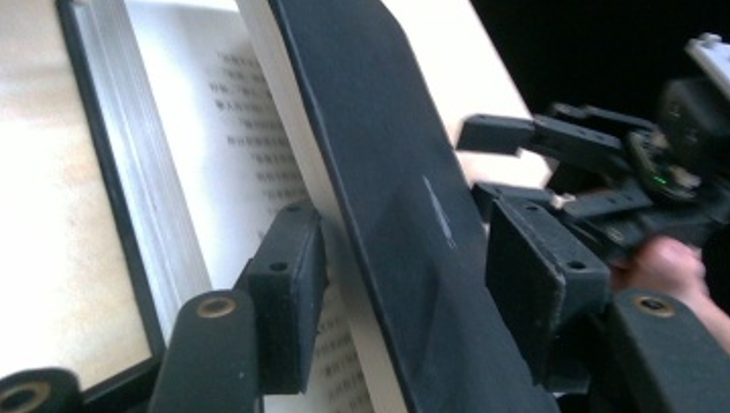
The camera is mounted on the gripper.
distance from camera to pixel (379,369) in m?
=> 0.086 meters
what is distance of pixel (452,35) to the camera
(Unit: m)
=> 0.415 meters
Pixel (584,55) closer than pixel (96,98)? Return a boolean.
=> false
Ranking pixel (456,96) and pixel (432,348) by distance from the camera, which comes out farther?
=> pixel (456,96)
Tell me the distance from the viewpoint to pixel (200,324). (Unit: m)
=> 0.063 meters
